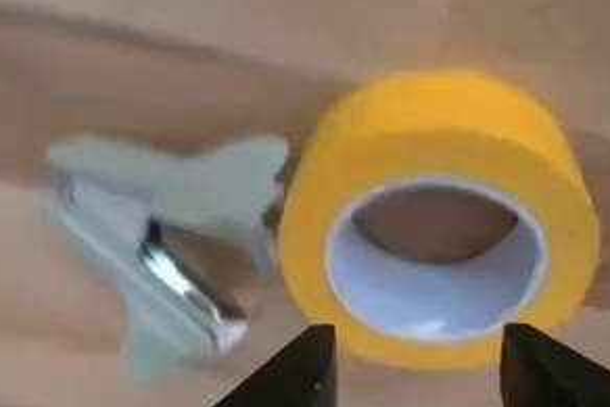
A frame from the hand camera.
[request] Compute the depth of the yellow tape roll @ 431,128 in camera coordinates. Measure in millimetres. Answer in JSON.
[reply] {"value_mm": 118}
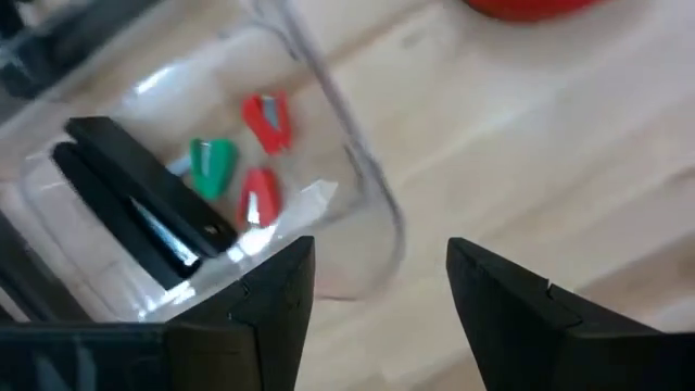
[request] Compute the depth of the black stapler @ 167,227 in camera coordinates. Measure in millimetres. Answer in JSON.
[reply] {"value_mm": 228}
